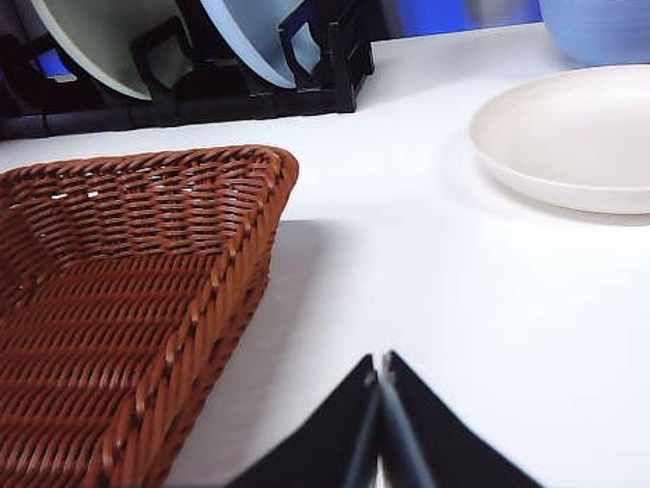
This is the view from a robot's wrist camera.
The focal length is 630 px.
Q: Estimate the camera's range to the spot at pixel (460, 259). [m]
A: Measured from the camera, the spot at pixel (460, 259) is 0.347 m away.
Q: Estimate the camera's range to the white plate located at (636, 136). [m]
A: Measured from the camera, the white plate located at (636, 136) is 0.414 m away.
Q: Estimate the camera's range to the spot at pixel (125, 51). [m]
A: Measured from the camera, the spot at pixel (125, 51) is 0.626 m away.
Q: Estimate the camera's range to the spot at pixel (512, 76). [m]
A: Measured from the camera, the spot at pixel (512, 76) is 0.574 m away.
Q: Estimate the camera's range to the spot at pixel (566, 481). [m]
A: Measured from the camera, the spot at pixel (566, 481) is 0.220 m away.
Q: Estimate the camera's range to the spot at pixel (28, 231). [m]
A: Measured from the camera, the spot at pixel (28, 231) is 0.399 m away.
